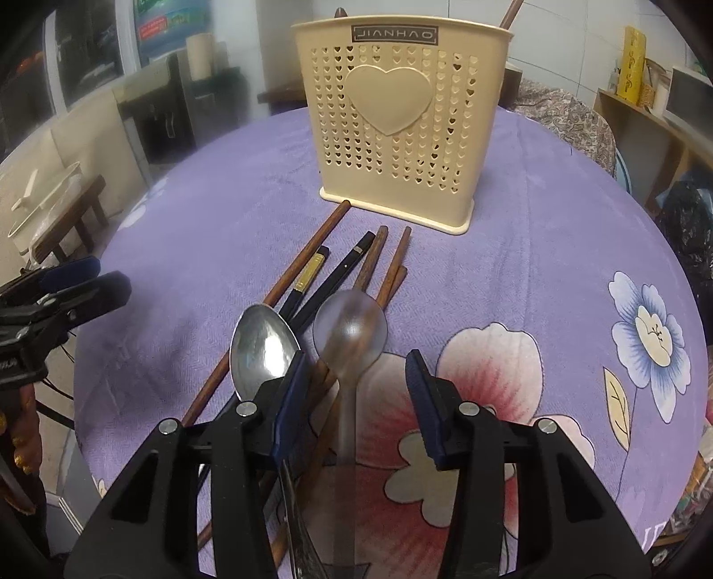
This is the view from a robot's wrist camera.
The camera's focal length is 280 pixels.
**Question:** Distance from the steel spoon at (263, 348) to the cream perforated utensil holder at (397, 134)? [metres]
**Answer:** 0.152 m

**Question:** Distance from the translucent spoon at (350, 332) to the purple flowered tablecloth at (535, 232)? [metres]
**Answer:** 0.192 m

**Question:** Distance from the point at (152, 171) to the point at (173, 99)? [metres]
**Answer:** 0.381 m

**Question:** Distance from the point at (422, 106) to the point at (313, 467)? [metres]
**Answer:** 0.203 m

**Question:** Distance from the point at (407, 488) to the point at (328, 346)? [metres]
**Answer:** 0.078 m

**Question:** In terms of distance from the camera, does the cream perforated utensil holder at (397, 134) exceed the purple flowered tablecloth at (535, 232)?
**Answer:** No

**Question:** What's the depth of the steel spoon at (263, 348) in this frame? [metres]
**Answer:** 0.114 m

